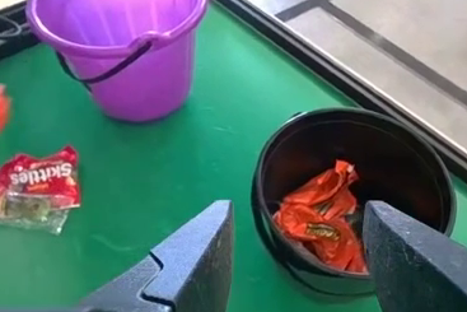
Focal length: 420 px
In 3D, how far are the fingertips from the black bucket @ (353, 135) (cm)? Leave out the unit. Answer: 26.4
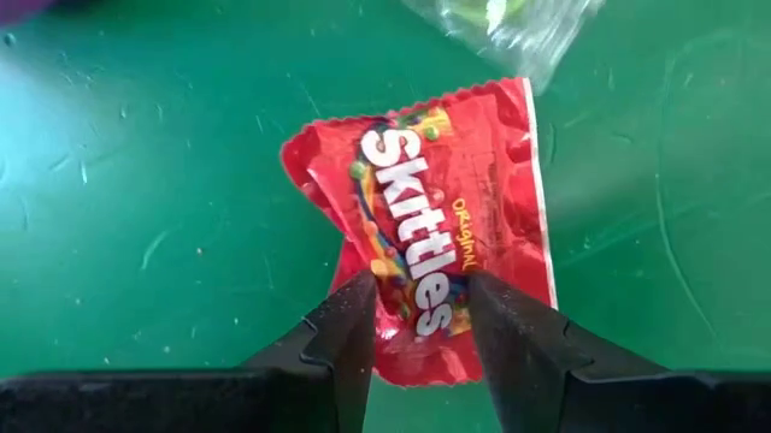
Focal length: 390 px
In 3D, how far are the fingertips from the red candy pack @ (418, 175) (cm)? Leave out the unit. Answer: 3.2
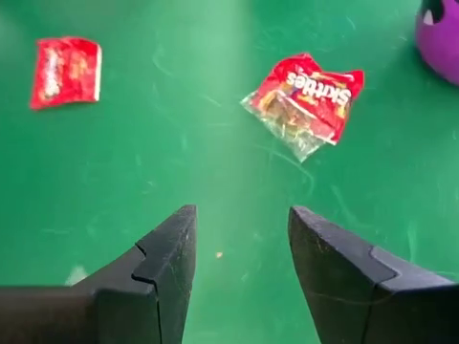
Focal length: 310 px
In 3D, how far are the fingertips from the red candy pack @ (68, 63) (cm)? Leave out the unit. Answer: 30.6
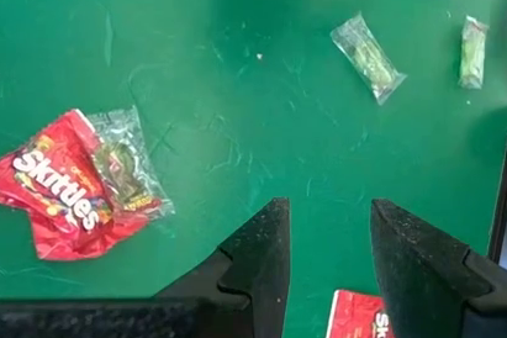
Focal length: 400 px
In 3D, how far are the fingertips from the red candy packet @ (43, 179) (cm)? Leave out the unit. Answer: 19.3
